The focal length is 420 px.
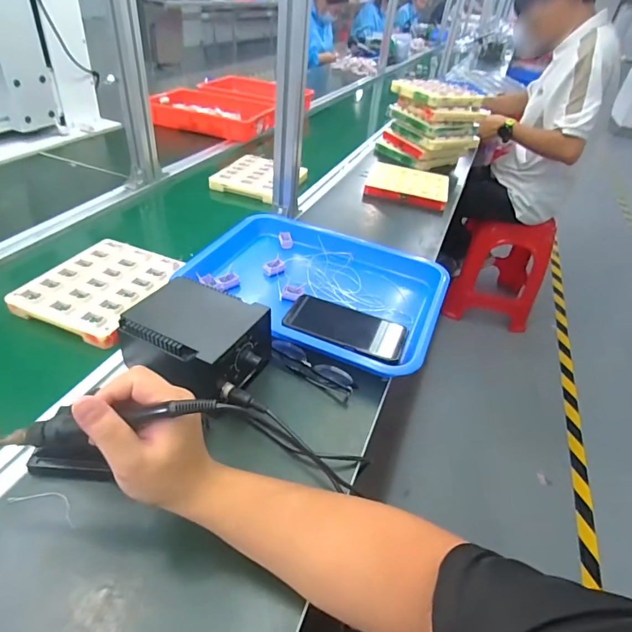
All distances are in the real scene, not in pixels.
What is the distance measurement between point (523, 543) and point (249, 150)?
1404 mm

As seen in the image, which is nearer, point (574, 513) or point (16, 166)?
point (16, 166)

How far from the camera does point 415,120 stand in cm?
113.2

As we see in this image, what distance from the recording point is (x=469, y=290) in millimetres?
1813

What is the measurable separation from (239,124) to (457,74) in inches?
61.79

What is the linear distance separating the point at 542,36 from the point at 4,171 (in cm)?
179.8

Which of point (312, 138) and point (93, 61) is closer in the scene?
point (93, 61)

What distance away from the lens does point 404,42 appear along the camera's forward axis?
2.433 metres

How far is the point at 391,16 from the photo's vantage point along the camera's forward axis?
6.481ft

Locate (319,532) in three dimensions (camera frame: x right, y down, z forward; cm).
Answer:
(0.2, 17.7, 34.3)

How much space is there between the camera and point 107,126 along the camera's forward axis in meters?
1.183

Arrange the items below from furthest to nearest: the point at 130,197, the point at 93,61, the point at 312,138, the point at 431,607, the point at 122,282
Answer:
the point at 312,138, the point at 93,61, the point at 130,197, the point at 122,282, the point at 431,607

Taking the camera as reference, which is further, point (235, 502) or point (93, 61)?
point (93, 61)

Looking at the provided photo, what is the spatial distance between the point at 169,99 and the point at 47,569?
1316 mm

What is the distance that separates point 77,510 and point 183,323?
0.682 feet

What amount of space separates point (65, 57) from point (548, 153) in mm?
1374

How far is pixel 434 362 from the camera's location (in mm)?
1725

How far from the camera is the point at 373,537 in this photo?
345mm

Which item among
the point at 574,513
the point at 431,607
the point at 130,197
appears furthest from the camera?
the point at 574,513

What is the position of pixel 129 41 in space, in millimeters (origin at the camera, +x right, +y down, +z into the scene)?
(-338, -498, 763)

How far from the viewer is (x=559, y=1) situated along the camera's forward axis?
1.424 meters

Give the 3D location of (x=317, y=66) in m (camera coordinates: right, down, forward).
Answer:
(0.008, -1.373, 2.315)

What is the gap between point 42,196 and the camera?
110.3 cm
